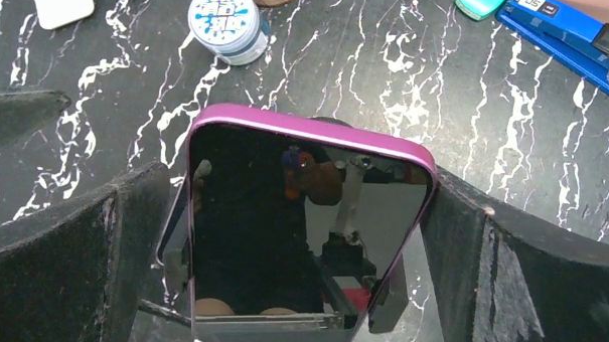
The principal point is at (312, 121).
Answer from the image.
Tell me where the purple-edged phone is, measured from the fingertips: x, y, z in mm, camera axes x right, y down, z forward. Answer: 7, 3, -22
